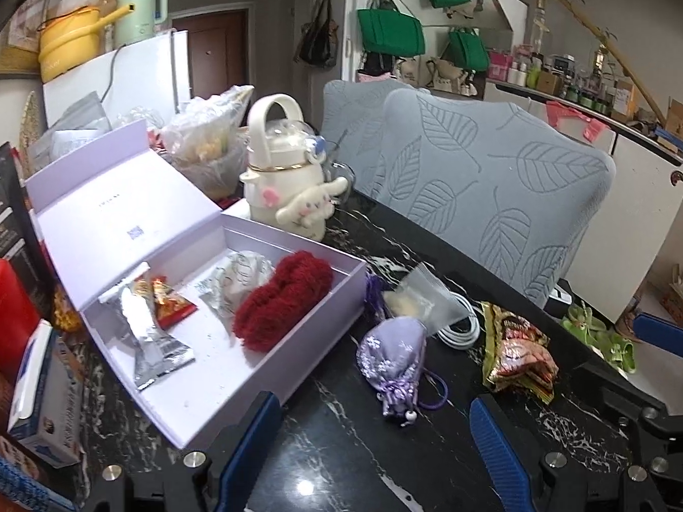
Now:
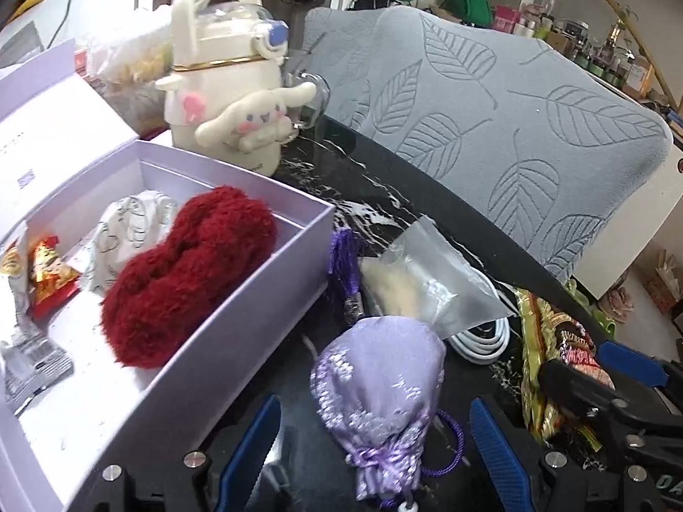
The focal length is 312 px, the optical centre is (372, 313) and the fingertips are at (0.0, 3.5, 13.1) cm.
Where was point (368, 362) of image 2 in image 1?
[387, 338]
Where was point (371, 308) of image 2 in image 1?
[389, 316]
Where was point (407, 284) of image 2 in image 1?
[411, 304]
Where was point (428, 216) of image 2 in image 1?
[429, 263]
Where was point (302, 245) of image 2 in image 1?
[349, 285]
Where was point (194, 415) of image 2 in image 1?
[292, 372]
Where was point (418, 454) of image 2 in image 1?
[415, 384]
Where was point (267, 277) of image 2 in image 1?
[332, 301]
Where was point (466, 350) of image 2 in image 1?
[448, 340]
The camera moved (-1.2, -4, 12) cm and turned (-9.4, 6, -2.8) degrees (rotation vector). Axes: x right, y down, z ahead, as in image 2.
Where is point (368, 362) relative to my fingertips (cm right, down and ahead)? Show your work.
Same point in image 1: (387, 338)
Lens distortion: small
With the camera's turn undone = (387, 338) rotated by (9.4, -6, 2.8) degrees = (354, 287)
Parallax in y = 287 − 362 = -75 px
Pixels from centre = 287 − 313 = -26 px
Depth = (focal length × move down − pixels from centre × move ahead) / parallax = (312 × (-4) − (-26) × 12) / (-75) = (-1248 − (-312)) / (-75) = -936 / (-75) = 12.5 cm
Right of the camera = (x − centre x) × depth / focal length = (368 − 372) × 12.5 / 312 = -0.2 cm
Down from the camera = (y − centre y) × depth / focal length = (362 − 313) × 12.5 / 312 = 2.0 cm
Offset = (right, down, depth) − fingertips = (-0.2, 2.0, 12.5) − (0.0, 3.5, 13.1) = (-0.2, -1.5, -0.6) cm
Would the fingertips close on that exact spot? maybe
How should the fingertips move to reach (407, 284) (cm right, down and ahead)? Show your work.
Same point in image 1: (411, 304)
Lens distortion: small
With the camera's turn undone = (411, 304) rotated by (9.4, -6, 2.8) degrees = (380, 253)
Parallax in y = 253 − 284 = -31 px
Pixels from centre = 253 − 313 = -60 px
Depth = (focal length × move down − pixels from centre × move ahead) / parallax = (312 × (-4) − (-60) × 12) / (-31) = (-1248 − (-720)) / (-31) = -528 / (-31) = 17.0 cm
Right of the camera = (x − centre x) × depth / focal length = (407 − 372) × 17.0 / 312 = 1.9 cm
Down from the camera = (y − centre y) × depth / focal length = (284 − 313) × 17.0 / 312 = -1.6 cm
Offset = (right, down, depth) − fingertips = (1.9, -1.6, 17.0) − (0.0, 3.5, 13.1) = (1.9, -5.1, 3.9) cm
Would the fingertips close on that exact spot? no
